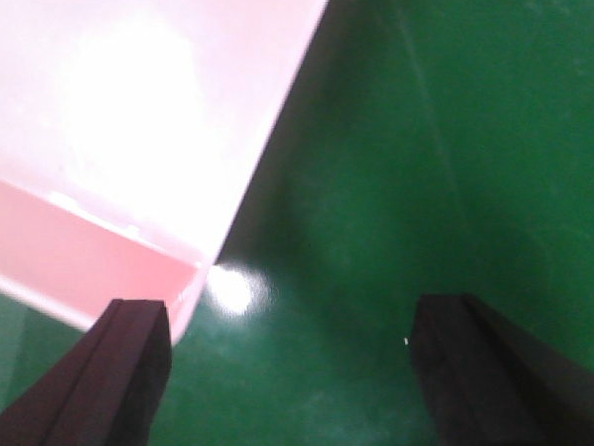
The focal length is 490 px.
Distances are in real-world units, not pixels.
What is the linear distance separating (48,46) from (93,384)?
236mm

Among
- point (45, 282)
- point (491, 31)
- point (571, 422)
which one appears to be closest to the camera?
point (571, 422)

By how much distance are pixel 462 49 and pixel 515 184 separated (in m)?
0.076

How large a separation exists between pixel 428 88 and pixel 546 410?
8.36 inches

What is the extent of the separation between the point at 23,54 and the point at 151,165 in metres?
0.091

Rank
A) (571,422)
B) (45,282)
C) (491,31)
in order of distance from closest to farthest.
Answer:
(571,422)
(45,282)
(491,31)

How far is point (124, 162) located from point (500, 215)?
203mm

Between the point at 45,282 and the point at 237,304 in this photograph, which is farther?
the point at 237,304

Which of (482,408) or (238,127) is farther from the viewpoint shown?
(238,127)

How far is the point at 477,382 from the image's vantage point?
84 mm

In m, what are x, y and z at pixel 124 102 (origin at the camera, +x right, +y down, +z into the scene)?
(-0.092, -0.065, 0.261)

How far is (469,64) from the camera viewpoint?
10.05 inches

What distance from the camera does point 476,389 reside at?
8.2cm

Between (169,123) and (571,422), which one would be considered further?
(169,123)

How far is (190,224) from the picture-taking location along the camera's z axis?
26.8cm

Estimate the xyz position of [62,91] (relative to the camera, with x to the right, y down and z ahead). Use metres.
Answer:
(-0.127, -0.071, 0.263)

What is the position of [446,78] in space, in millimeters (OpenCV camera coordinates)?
(78, -76, 257)

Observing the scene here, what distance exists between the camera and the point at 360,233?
0.267 meters

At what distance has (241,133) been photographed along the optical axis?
26.1 centimetres

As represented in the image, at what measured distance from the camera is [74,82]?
0.262m

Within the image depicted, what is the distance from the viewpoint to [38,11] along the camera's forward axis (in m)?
0.257

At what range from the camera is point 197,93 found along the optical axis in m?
0.258

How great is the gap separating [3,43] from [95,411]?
0.841ft
